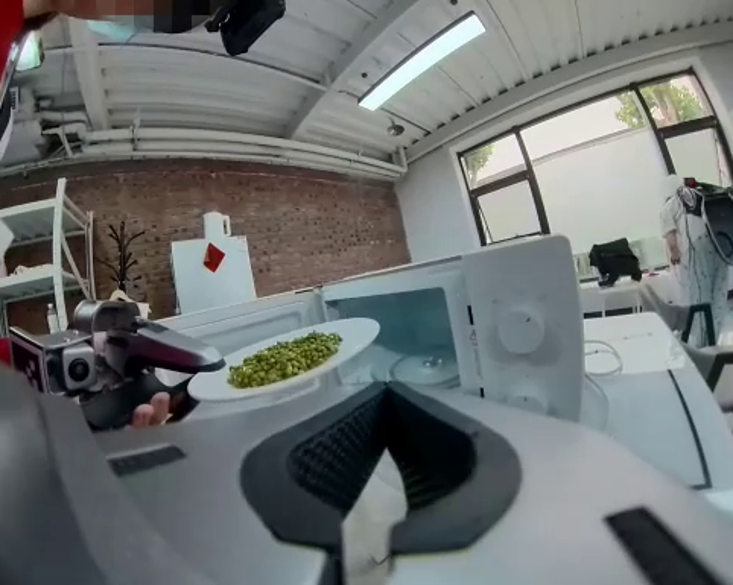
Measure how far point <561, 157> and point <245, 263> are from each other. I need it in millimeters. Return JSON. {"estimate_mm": 3335}
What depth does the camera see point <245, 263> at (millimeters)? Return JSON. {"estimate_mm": 1478}
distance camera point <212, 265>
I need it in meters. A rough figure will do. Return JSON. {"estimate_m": 1.34}
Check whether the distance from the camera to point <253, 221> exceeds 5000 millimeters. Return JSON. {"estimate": false}
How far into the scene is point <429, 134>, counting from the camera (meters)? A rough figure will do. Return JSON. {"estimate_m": 2.65}
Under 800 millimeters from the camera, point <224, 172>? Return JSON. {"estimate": false}
